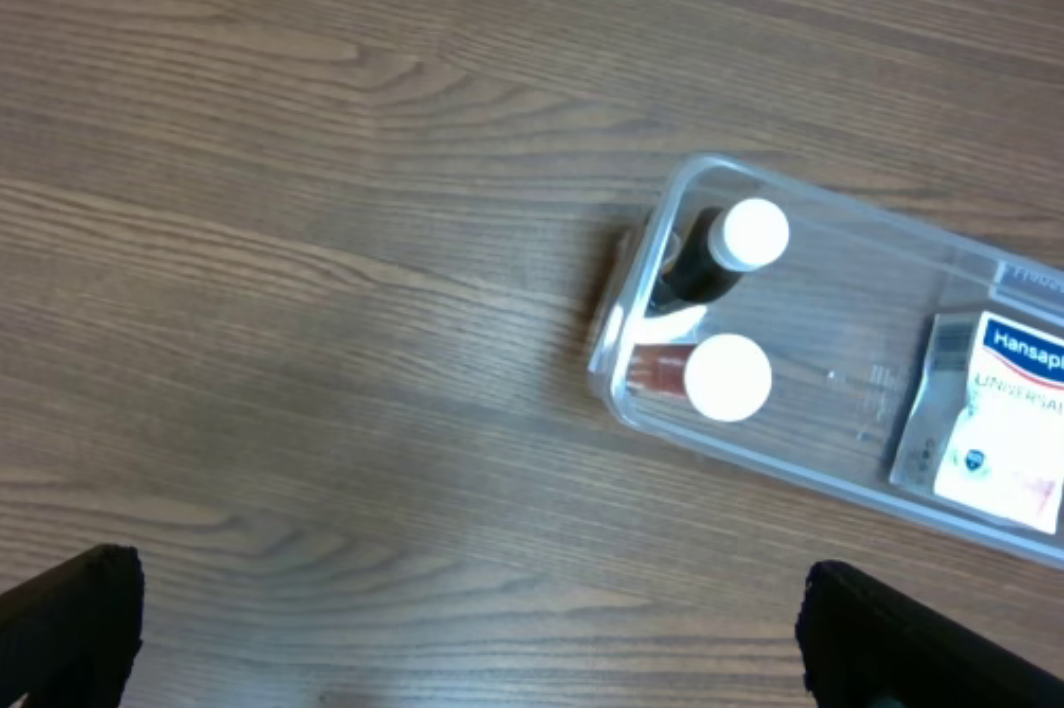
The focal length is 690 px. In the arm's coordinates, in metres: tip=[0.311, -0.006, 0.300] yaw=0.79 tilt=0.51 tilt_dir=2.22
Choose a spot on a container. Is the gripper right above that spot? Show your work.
Container: at (836, 308)
Going straight down, the gripper lands at: (425, 422)
Offset right in the image ≈ 0.251 m
Offset up in the image ≈ 0.071 m
Image right, in the arm's axes = (cos(yaw), sin(yaw)) = (cos(0.79), sin(0.79)) = (0.704, 0.710)
Image up, in the arm's axes = (-sin(yaw), cos(yaw)) = (-0.710, 0.704)
Move = offset right × image right + offset up × image up = 0.251 × (0.704, 0.710) + 0.071 × (-0.710, 0.704) = (0.126, 0.228) m
Target = tip + move = (0.311, -0.006) + (0.126, 0.228) = (0.437, 0.222) m
Length of the move = √(0.126² + 0.228²) = 0.260 m
Lined up (within 0.02 m)? 0.260 ≥ 0.02, so no
